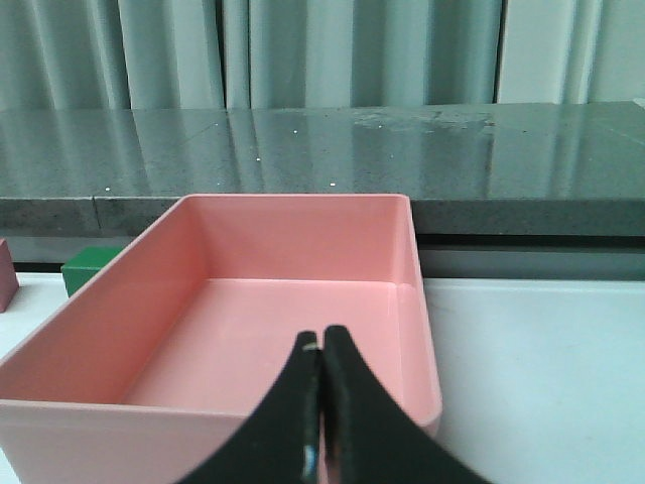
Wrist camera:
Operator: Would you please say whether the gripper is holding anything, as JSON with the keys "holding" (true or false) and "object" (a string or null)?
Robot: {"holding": false, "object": null}
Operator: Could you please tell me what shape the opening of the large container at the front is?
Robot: Its opening is roughly rectangular.
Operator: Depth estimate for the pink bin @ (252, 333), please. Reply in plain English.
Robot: Somewhere near 45.9 centimetres.
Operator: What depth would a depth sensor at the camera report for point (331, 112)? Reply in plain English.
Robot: Around 102.6 centimetres.
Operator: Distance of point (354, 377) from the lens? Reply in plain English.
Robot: 8.9 centimetres, roughly.
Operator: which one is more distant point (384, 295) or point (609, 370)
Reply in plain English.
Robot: Point (384, 295) lies farther out.
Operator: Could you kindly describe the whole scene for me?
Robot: An empty pink bin sits on a white surface, with dark gripper fingers reaching in from the bottom of the view. Behind it is a dark, glossy, stone-like slab, with pale vertical folds or panels at the back. At the left edge there are also a small green object and part of a reddish one.
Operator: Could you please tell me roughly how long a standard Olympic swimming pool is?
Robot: 50 metres
